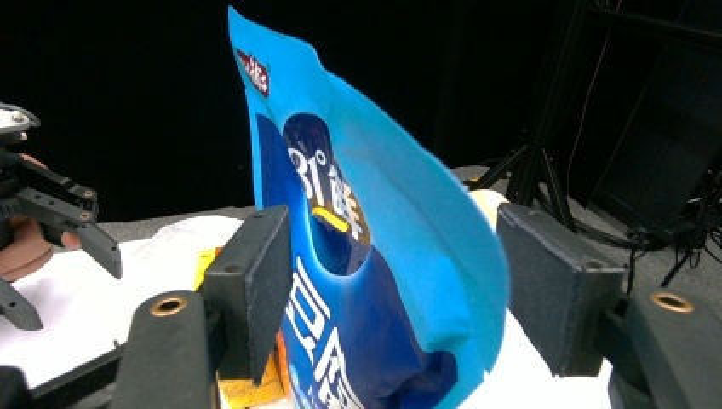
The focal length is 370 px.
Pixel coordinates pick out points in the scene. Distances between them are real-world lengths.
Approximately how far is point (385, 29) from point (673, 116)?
92.5 centimetres

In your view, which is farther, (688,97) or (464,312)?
(688,97)

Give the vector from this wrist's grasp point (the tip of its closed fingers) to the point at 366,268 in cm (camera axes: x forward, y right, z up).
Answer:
(0.9, -0.7, -1.4)

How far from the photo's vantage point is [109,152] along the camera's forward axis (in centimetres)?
115.8

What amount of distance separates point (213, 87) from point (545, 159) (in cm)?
113.0

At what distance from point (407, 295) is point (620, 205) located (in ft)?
5.218

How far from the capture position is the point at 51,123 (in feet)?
3.500

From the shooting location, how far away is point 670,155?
117.8 centimetres

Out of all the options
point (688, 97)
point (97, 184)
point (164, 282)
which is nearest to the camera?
point (164, 282)

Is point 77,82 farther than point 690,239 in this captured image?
No

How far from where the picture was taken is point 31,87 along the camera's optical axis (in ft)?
3.285

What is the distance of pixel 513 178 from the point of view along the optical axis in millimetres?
1424

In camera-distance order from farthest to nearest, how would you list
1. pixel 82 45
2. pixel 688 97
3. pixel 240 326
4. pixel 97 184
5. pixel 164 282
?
pixel 97 184, pixel 688 97, pixel 82 45, pixel 164 282, pixel 240 326

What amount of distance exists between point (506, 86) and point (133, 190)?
132.8 centimetres

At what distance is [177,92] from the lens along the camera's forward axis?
3.584 ft

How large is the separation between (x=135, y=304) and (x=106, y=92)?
1.016 meters

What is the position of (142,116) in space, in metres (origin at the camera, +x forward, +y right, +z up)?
(1.111, -0.658, 0.266)

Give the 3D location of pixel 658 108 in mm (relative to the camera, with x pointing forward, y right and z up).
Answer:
(1161, 941, 305)

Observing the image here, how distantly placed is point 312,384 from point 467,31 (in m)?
1.199

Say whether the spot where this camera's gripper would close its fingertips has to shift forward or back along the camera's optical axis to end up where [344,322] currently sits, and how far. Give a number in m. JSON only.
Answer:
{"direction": "forward", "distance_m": 0.025}

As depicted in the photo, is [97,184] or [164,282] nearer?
[164,282]

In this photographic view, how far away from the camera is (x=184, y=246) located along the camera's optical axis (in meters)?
0.300

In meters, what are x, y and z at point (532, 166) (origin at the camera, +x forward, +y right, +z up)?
(1.343, 0.625, 0.140)

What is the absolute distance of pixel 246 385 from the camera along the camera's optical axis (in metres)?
0.249

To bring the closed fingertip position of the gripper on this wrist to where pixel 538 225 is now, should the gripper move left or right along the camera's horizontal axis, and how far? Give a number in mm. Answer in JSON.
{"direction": "right", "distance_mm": 32}

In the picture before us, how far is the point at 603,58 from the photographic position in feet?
3.510

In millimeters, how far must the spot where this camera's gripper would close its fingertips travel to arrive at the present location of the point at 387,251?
10
